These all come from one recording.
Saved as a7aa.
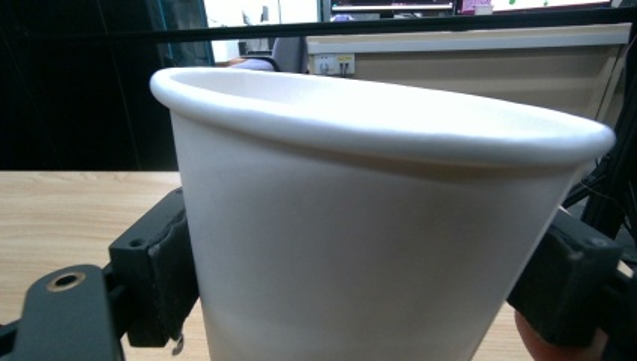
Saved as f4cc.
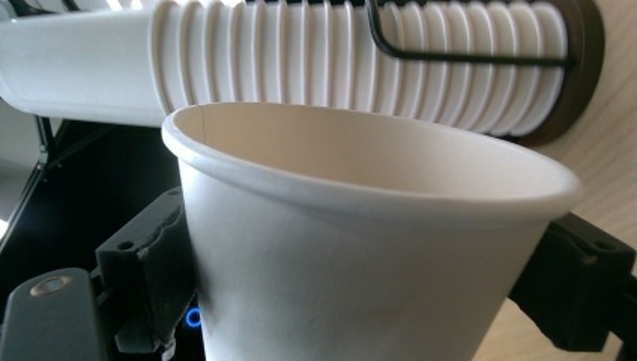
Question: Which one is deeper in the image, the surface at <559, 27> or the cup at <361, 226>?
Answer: the surface at <559, 27>

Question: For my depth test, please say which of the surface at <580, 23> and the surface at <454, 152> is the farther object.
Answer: the surface at <580, 23>

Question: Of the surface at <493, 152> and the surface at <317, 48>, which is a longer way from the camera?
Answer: the surface at <317, 48>

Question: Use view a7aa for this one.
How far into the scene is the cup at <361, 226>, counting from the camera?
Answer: 4 centimeters

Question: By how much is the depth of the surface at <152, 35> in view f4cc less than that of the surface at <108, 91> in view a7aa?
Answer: 107 centimeters

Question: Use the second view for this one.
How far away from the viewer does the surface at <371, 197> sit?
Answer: 4 centimeters

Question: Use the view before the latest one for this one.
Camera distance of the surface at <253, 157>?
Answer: 4 centimeters

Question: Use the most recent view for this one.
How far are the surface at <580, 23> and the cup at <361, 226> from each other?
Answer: 22 centimeters

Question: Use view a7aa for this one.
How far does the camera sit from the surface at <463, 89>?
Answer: 140 centimeters

